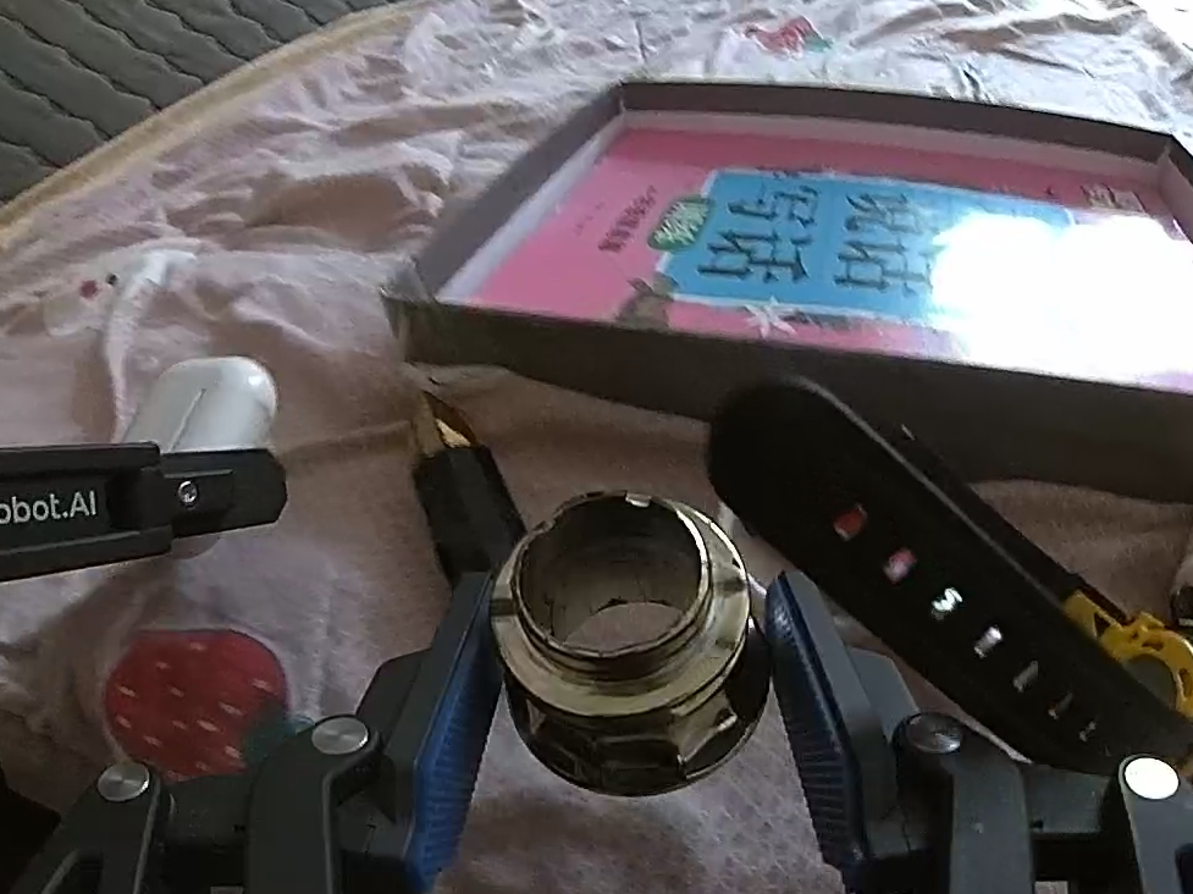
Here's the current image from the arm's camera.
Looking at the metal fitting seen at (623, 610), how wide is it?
Approx. 35 mm.
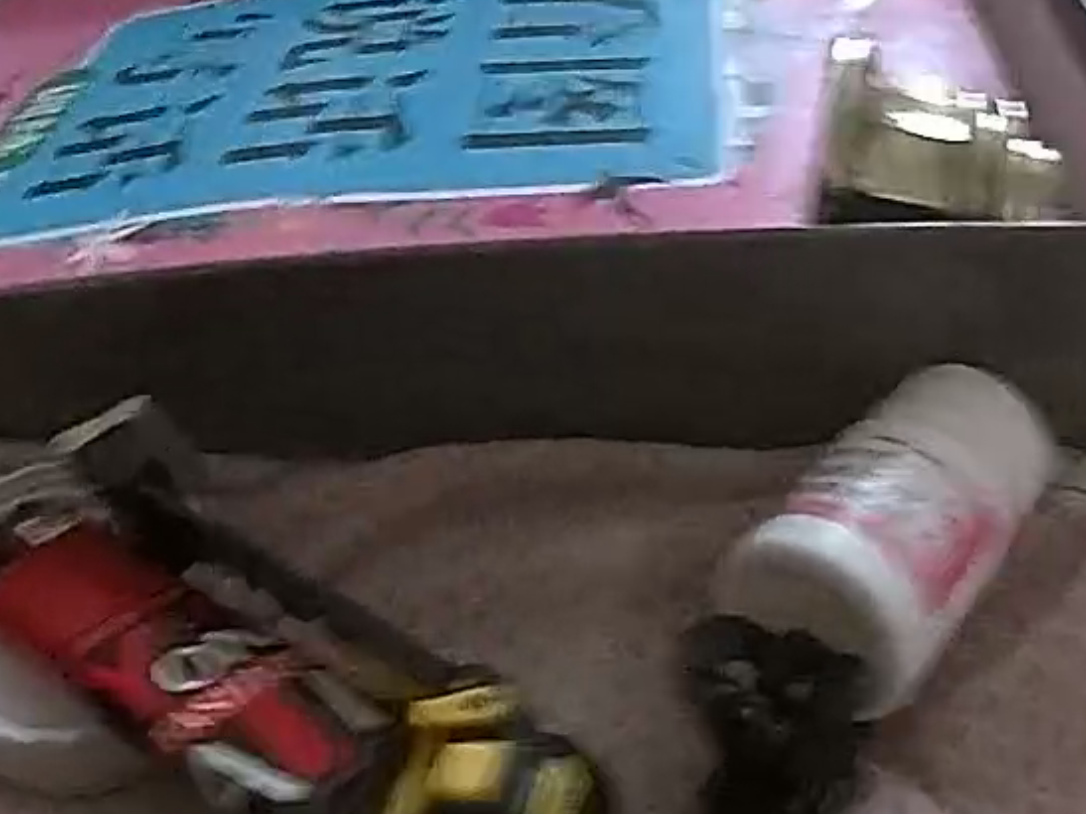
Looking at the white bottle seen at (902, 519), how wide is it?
Approx. 25 mm.
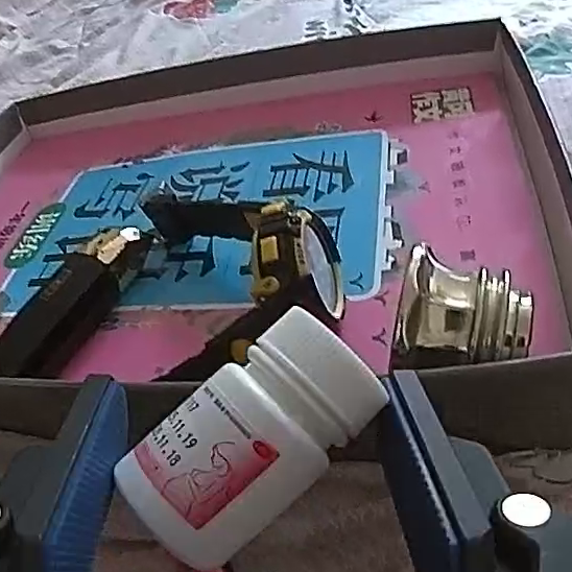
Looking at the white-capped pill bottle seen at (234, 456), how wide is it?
Approx. 25 mm.
